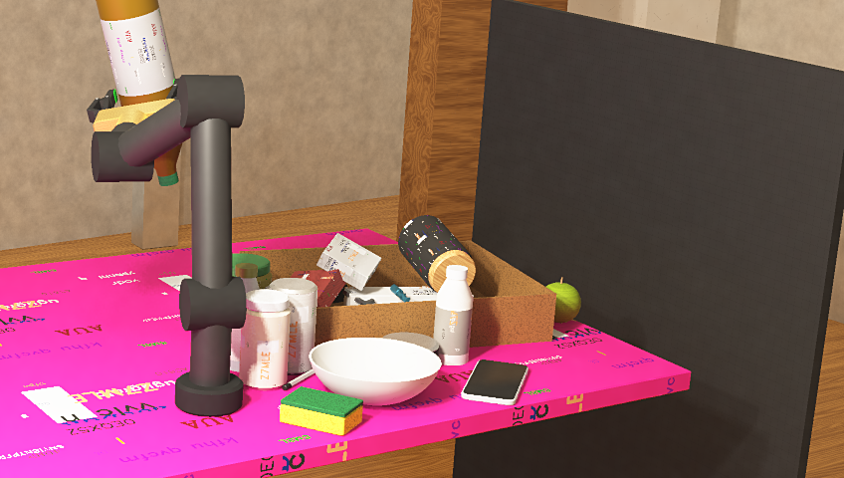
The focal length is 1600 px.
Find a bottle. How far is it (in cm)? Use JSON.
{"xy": [454, 317], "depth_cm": 224.8}
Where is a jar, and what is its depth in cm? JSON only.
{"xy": [265, 341], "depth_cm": 209.3}
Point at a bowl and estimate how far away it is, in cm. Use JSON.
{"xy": [374, 366], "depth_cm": 218.8}
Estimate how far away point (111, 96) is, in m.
2.34
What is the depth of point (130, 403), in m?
2.04
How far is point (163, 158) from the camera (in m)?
2.41
